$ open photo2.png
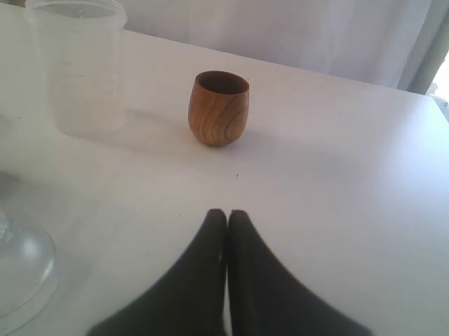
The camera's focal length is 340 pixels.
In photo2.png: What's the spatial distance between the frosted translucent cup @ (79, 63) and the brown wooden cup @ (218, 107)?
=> A straight line from the frosted translucent cup @ (79, 63) to the brown wooden cup @ (218, 107) would be 15cm long.
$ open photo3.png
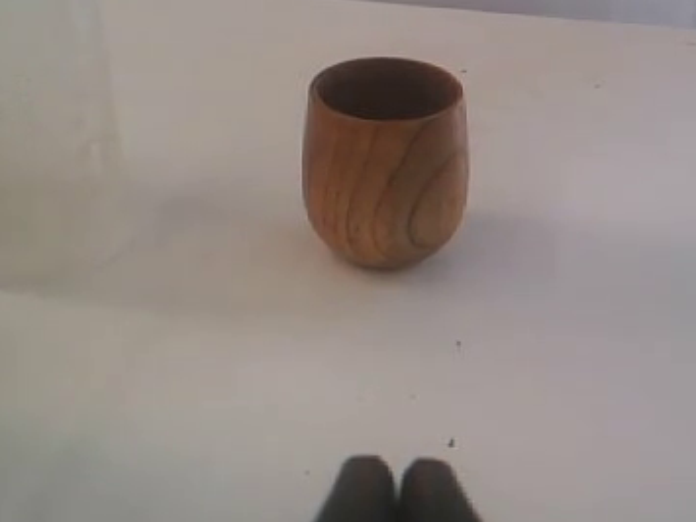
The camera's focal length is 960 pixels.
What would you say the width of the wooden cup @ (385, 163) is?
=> The real width of the wooden cup @ (385, 163) is roughly 7cm.
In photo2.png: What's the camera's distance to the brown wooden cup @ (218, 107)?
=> The brown wooden cup @ (218, 107) has a depth from the camera of 40cm.
